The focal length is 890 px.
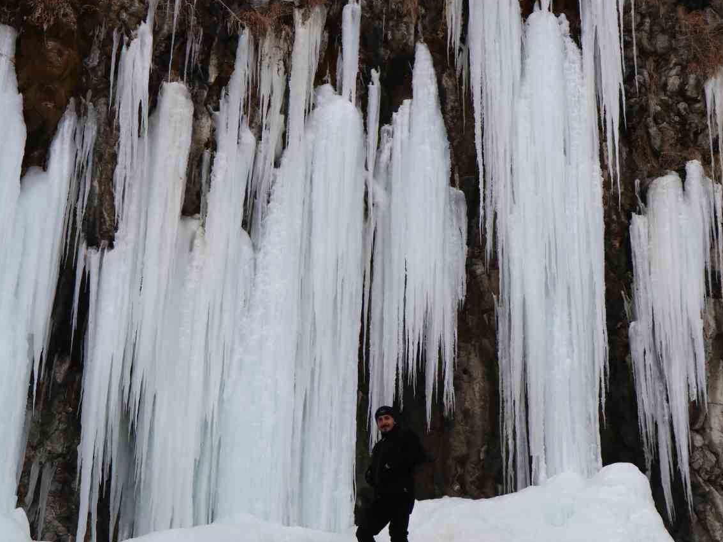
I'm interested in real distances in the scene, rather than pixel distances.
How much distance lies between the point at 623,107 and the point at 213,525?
288 inches

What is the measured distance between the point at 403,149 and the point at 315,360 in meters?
2.91

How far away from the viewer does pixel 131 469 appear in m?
10.2

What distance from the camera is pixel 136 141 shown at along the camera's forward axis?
993 centimetres

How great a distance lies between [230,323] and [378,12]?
4.43m

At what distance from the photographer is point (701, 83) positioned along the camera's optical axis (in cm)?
1183

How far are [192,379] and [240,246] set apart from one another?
1.68 metres

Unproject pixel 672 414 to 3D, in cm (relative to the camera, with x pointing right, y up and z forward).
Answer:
(378, -175, 1095)

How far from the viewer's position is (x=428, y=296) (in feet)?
34.7

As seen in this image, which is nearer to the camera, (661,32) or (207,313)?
(207,313)

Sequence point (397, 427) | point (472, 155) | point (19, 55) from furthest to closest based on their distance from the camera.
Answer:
1. point (472, 155)
2. point (19, 55)
3. point (397, 427)

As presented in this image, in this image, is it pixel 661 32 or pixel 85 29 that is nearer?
pixel 85 29

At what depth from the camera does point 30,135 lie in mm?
9620

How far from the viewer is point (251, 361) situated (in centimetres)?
982

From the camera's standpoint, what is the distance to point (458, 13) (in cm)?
1122

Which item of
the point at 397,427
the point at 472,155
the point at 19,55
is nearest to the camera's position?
the point at 397,427

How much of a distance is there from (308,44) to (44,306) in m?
4.52

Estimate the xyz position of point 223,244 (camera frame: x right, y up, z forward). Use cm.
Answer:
(-158, 30, 1014)

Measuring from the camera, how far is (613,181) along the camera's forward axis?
11609mm

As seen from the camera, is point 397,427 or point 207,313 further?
point 207,313

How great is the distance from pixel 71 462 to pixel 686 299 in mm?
7873

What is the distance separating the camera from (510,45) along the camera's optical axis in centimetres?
1103

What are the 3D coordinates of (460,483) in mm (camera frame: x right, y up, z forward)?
(1304, -2791, 11710)
